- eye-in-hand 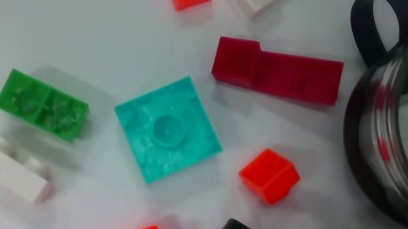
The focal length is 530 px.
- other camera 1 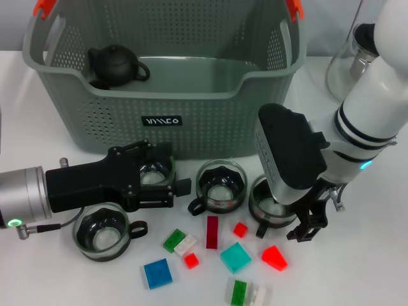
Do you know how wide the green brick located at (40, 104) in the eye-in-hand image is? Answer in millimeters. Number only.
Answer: 16
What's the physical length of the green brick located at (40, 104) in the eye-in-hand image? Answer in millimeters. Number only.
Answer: 33
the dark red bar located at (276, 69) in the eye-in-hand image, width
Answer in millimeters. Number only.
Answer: 17
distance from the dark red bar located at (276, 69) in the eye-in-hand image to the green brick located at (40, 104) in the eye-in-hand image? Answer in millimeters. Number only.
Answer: 90
